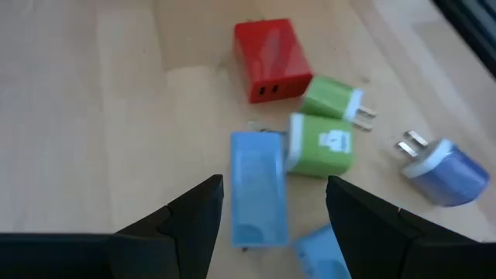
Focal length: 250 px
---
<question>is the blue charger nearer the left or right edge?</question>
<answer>right</answer>
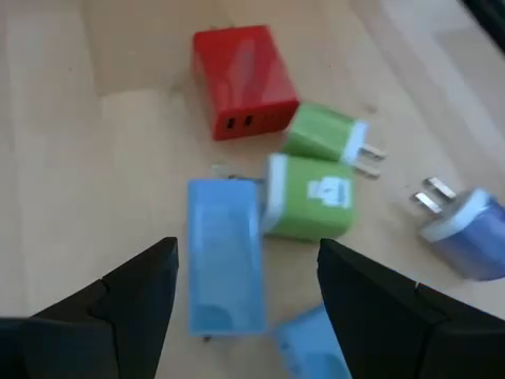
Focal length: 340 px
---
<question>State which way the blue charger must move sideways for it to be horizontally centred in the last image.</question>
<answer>left</answer>
